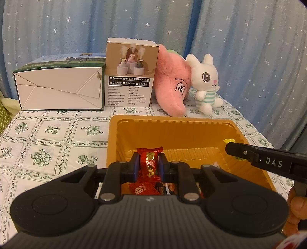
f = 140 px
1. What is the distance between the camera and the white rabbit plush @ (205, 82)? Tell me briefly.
39.3 centimeters from the camera.
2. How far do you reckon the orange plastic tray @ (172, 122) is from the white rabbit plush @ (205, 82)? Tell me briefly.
Around 21.2 centimeters, point to point.
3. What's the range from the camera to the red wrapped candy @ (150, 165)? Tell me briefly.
I'd say 13.9 centimeters.
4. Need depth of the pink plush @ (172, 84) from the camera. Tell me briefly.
Looks like 40.4 centimeters.
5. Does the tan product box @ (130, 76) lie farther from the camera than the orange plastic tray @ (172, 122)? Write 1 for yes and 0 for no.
1
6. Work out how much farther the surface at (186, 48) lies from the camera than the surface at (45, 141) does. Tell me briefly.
The gap is 29.3 centimeters.
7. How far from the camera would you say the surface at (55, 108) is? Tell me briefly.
Somewhere near 33.5 centimeters.
